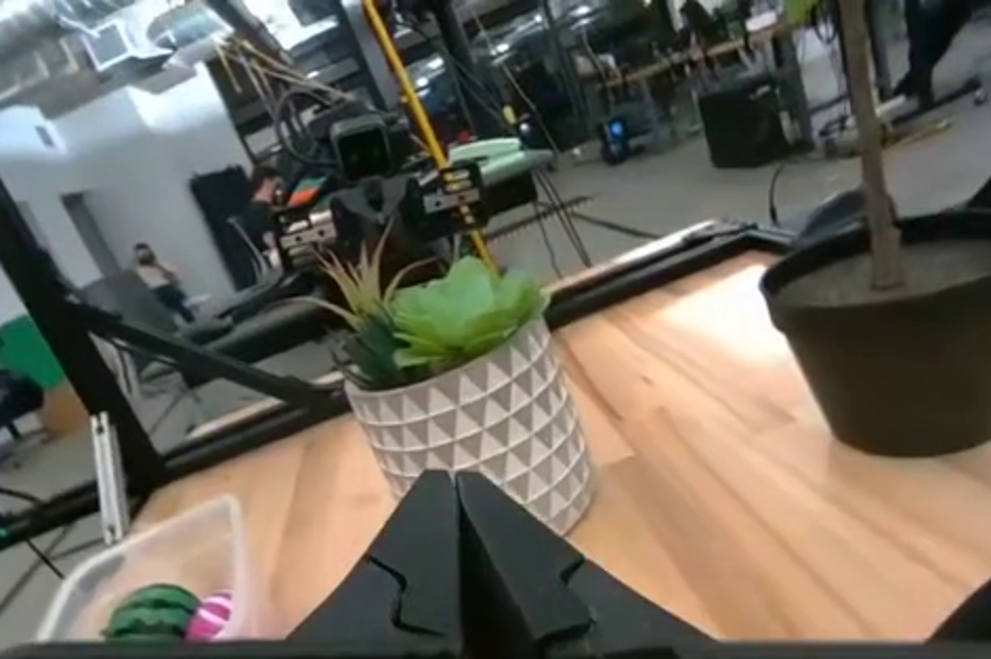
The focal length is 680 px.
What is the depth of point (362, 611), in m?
0.063
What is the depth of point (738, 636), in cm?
29.7
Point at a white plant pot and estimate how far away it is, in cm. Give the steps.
Position in the image: (490, 420)
Opposite edges: (389, 480), (578, 417)
Apparent size = sqrt((578 - 389)^2 + (480 - 417)^2) = 199 px
Real size ≈ 12.3 cm
Distance = focal length * real size / apparent size = 680 * 12.3 / 199 = 42.0 cm
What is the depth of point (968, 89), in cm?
396.4
